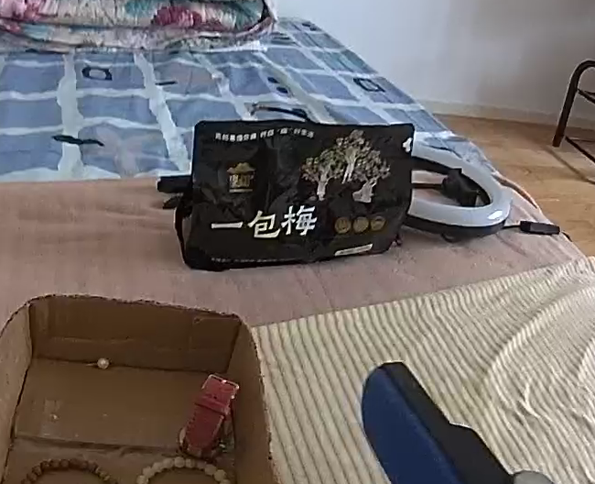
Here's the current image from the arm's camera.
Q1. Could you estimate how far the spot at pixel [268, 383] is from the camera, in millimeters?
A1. Somewhere near 440 millimeters.

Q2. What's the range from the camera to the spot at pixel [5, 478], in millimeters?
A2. About 307 millimeters.

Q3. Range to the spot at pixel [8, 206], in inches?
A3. Its depth is about 22.0 inches.

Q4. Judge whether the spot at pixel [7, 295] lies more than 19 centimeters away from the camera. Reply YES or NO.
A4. YES

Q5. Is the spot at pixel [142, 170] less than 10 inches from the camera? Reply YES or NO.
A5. NO

